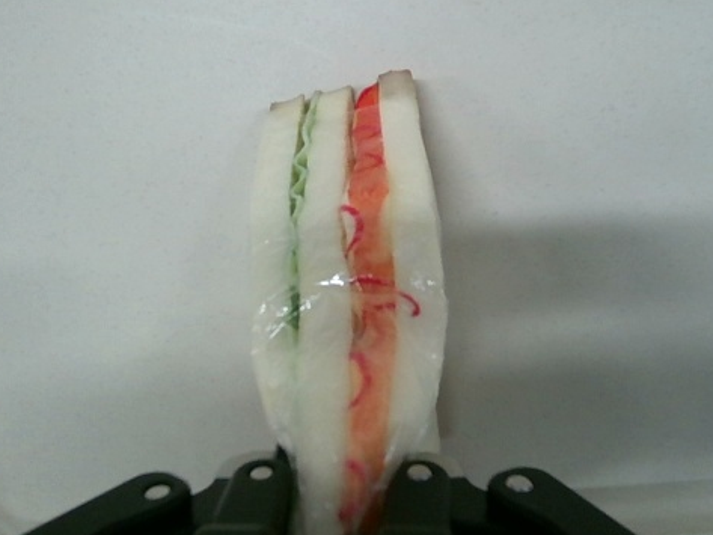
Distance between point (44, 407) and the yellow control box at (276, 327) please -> yellow control box not found
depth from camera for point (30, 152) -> 0.218 meters
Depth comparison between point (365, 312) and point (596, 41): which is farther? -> point (596, 41)
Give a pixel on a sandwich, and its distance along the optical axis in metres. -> (344, 308), 0.137 meters
